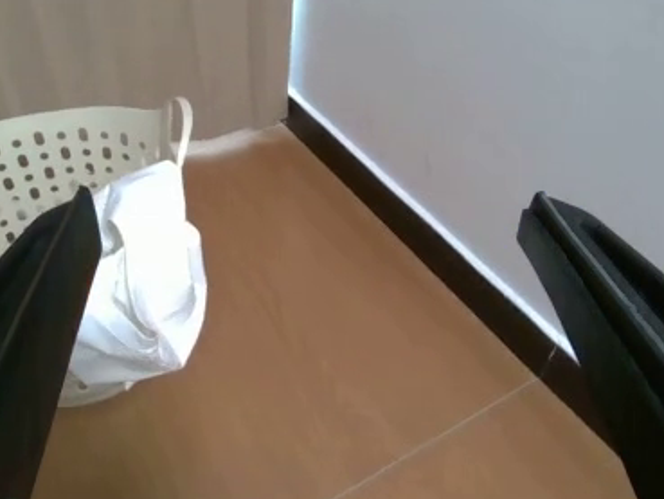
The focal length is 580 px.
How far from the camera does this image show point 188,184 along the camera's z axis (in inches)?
50.29

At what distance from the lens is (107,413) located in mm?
884

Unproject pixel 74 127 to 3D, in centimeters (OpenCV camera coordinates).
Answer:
(-41.1, -19.6, 90.2)

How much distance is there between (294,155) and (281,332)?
511mm

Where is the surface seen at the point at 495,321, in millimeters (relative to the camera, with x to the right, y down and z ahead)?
(279, 123, 1044)

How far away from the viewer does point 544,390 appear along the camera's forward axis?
994 millimetres

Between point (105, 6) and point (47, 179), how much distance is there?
1.087ft

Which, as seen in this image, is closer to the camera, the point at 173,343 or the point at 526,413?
the point at 173,343

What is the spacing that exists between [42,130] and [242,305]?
44.7 centimetres

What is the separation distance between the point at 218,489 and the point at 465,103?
2.250 ft

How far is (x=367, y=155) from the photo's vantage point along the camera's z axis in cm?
121.9

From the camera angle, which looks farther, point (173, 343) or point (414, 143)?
point (414, 143)

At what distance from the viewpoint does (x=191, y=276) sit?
27.91 inches

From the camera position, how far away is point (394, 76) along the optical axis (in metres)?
1.062

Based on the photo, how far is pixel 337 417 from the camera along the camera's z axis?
3.026 feet

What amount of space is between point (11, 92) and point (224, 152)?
49.3cm

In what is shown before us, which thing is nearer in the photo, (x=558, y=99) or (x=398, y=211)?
(x=558, y=99)

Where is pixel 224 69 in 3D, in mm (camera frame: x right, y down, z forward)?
(-232, -387, 1242)

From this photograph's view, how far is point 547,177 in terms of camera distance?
2.813 feet

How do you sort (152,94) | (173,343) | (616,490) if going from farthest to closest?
(152,94) > (616,490) > (173,343)

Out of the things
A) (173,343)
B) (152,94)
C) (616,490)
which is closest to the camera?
(173,343)

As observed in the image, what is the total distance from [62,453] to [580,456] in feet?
2.535

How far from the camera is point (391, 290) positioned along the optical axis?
1.112m
